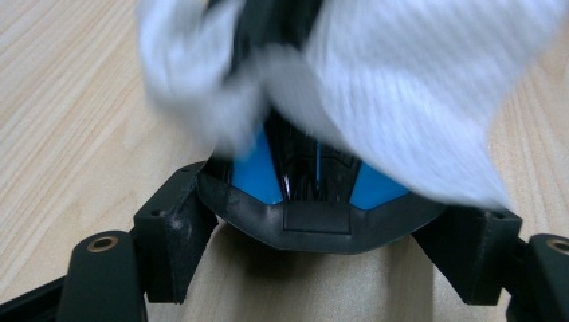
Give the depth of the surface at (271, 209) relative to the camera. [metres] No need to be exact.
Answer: About 0.07 metres
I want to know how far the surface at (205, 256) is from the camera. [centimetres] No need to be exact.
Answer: About 10 centimetres
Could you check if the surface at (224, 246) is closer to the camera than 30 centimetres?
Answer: Yes
